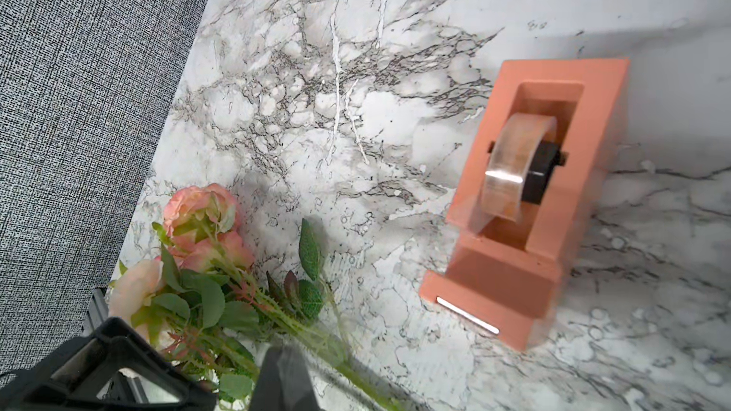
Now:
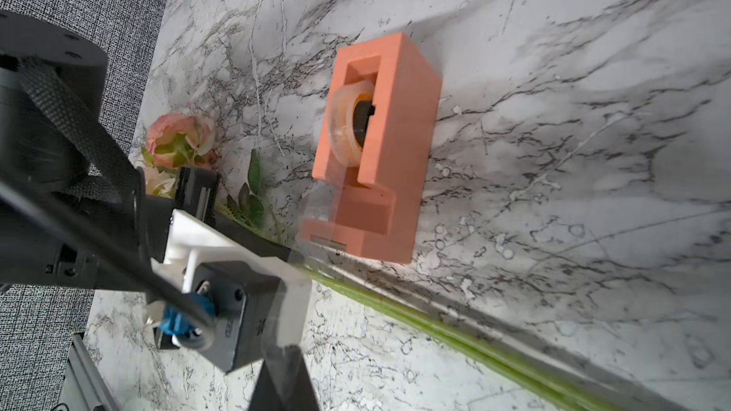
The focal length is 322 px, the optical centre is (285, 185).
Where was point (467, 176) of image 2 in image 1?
[654, 257]
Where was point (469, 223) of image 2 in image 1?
[650, 319]
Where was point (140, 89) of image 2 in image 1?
[185, 46]
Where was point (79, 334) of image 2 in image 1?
[100, 289]
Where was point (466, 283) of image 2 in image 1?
[634, 394]
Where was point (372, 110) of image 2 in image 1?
[561, 159]
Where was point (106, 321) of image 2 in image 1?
hidden
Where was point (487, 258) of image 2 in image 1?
[675, 374]
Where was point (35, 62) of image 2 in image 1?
moved
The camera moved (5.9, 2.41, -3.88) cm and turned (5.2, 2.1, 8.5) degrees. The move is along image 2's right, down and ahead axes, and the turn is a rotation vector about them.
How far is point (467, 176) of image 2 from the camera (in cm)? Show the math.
Match in image 1: (654, 257)
Lens distortion: small
Without the rotation = (654, 257) rotated by (-5.2, -2.1, -8.5) degrees = (642, 231)
Shift in x = 642 - 467 = 175 px
Pixels from centre = 642 - 285 = 357 px
Depth = (focal length * move right - pixels from centre * move ahead) / shift = (322 * 5.9 - 357 * (-3.88)) / 175 = (1899.8 - (-1385.16)) / 175 = 3284.96 / 175 = 18.8 cm
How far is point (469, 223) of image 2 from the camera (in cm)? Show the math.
Match in image 1: (650, 319)
Lens distortion: small, but non-square pixels can throw off triangulation
Estimated depth: about 18.2 cm
